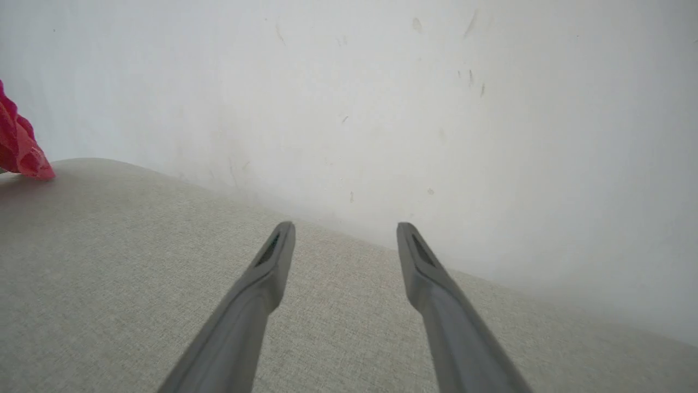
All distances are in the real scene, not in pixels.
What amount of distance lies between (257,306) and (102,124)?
90.1 centimetres

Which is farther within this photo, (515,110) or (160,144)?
(160,144)

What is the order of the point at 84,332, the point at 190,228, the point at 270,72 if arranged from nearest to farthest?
the point at 84,332
the point at 190,228
the point at 270,72

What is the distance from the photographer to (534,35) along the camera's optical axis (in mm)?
289

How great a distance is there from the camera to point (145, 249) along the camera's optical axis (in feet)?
0.860

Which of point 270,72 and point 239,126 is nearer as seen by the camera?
point 270,72

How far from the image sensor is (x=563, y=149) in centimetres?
32.1

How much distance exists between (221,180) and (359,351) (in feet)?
1.654

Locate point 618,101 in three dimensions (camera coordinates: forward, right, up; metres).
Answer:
(0.282, 0.301, 0.104)

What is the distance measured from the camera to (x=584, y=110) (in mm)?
297

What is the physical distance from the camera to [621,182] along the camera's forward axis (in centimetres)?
30.9

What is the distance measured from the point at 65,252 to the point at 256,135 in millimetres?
322

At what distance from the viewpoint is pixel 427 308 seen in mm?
77

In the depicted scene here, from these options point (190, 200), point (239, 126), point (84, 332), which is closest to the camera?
point (84, 332)

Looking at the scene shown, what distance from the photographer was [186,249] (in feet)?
0.890

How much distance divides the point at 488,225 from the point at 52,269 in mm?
496

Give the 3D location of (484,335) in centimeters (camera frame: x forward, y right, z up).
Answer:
(6.1, 3.2, -3.2)

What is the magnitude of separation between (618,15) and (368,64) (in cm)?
27.4

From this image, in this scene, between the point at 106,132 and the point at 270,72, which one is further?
the point at 106,132

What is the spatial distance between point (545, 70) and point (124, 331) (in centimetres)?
46.3

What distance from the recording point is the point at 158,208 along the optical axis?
341 mm

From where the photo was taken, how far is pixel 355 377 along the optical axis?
0.585 ft

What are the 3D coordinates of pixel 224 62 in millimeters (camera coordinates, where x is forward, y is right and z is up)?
(463, -210, 231)
